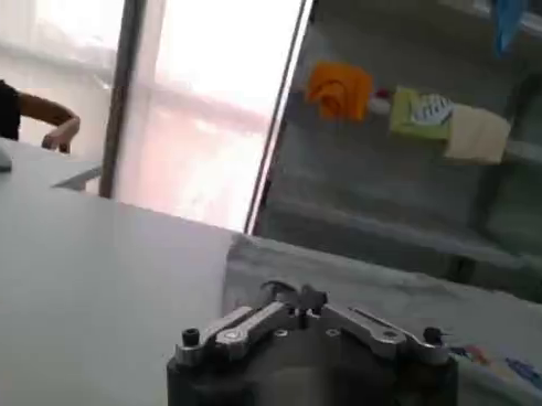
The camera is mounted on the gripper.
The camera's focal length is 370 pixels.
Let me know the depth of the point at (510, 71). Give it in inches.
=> 56.5
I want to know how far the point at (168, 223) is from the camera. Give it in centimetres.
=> 56.2
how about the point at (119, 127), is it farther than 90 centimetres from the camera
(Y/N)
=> Y
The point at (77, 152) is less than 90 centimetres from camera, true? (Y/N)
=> N
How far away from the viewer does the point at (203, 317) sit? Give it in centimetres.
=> 36.2
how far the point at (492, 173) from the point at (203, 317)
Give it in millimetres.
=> 1508
